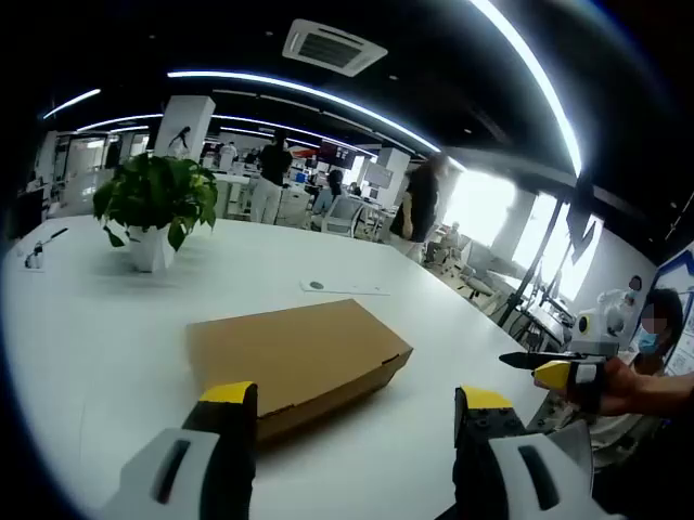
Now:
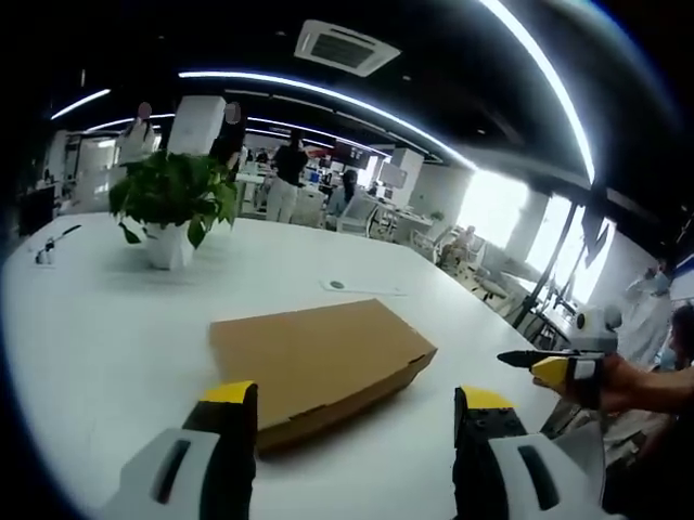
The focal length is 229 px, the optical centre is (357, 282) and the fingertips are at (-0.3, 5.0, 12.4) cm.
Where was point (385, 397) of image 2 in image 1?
[361, 397]
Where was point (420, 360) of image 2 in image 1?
[394, 360]
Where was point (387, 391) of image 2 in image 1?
[363, 391]
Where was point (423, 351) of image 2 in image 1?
[398, 351]
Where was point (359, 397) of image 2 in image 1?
[330, 397]
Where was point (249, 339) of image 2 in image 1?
[224, 340]
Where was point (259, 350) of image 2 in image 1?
[233, 350]
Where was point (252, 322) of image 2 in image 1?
[228, 323]
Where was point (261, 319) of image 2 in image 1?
[238, 319]
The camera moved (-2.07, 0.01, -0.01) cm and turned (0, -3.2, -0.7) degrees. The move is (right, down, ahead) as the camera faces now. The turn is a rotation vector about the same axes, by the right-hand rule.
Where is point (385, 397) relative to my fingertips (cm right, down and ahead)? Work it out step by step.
In image 1: (361, 397)
Lens distortion: too large to triangulate
Estimated depth ≈ 32.8 cm
Right of the camera ≈ 4.5 cm
Down from the camera ≈ 18.2 cm
Offset = (right, down, depth) − fingertips = (4.5, 18.2, 32.8) − (-0.3, 5.0, 12.4) = (4.8, 13.2, 20.4) cm
Between the fingers? no
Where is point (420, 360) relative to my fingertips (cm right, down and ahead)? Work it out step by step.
In image 1: (394, 360)
Lens distortion: too large to triangulate
Estimated depth ≈ 30.8 cm
Right of the camera ≈ 9.1 cm
Down from the camera ≈ 11.3 cm
Offset = (right, down, depth) − fingertips = (9.1, 11.3, 30.8) − (-0.3, 5.0, 12.4) = (9.4, 6.3, 18.4) cm
Between the fingers? no
